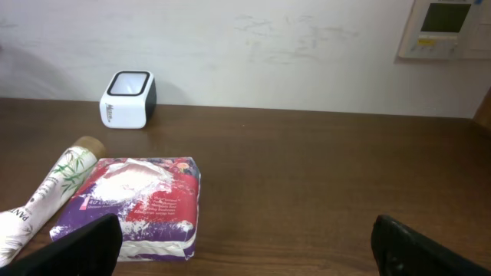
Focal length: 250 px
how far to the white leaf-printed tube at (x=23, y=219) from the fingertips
28.7 cm
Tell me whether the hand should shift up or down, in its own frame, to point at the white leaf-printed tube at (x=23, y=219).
down
